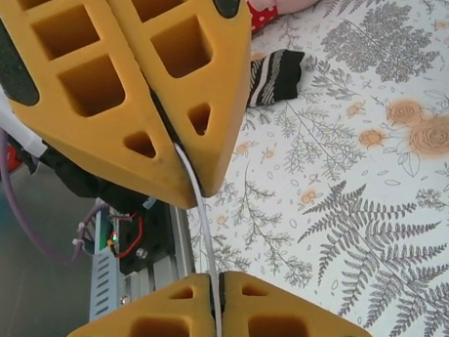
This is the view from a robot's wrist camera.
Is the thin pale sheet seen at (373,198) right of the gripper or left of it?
right

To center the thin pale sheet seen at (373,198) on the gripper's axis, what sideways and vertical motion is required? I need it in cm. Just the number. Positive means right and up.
13, -11

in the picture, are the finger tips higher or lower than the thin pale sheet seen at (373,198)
lower

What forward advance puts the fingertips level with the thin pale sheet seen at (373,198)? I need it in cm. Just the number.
21

